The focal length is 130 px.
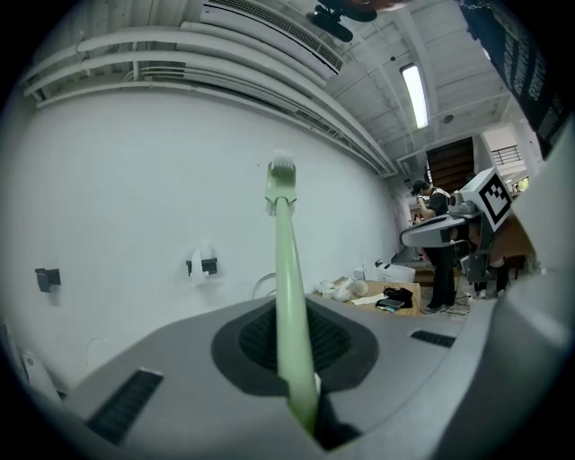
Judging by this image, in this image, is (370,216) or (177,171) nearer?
(177,171)

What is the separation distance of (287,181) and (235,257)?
0.794 meters

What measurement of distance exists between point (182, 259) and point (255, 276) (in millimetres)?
485

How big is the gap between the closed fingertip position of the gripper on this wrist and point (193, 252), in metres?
0.827

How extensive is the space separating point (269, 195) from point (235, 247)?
2.544 ft

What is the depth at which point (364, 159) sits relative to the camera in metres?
2.244

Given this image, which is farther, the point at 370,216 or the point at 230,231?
the point at 370,216

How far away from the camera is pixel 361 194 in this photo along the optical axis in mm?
2225

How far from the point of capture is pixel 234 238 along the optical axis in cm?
86.6

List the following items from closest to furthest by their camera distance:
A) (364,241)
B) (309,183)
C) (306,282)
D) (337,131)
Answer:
(306,282), (309,183), (337,131), (364,241)

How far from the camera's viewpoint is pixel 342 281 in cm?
135.0

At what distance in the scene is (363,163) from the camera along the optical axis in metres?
2.629

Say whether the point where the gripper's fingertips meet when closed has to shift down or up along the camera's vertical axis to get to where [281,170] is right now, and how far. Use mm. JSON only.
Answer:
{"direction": "up", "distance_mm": 141}

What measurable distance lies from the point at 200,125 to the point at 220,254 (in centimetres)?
98.9

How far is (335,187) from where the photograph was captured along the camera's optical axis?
1699 mm

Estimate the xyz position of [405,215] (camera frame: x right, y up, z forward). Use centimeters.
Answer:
(430.6, 57.7, 406.3)

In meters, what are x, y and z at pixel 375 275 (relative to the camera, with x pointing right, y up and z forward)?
(1.153, -0.595, 1.581)

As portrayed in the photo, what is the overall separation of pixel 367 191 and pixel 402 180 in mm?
3023

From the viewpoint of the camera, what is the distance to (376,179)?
3123 mm

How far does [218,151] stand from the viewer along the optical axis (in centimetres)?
85.2

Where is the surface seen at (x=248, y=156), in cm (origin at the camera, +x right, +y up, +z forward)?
(-32.5, 60.2, 99.6)

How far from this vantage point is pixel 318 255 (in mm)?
1328

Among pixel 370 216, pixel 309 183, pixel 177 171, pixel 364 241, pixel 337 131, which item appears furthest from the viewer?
pixel 370 216

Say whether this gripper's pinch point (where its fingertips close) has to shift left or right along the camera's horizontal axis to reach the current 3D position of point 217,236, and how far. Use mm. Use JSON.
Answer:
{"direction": "left", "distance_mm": 456}

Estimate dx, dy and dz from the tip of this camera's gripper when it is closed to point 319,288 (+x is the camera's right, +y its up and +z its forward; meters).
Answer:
(0.280, -0.490, 1.084)

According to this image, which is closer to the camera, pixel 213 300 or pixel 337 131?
pixel 213 300

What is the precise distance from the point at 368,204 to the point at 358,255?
1149 mm
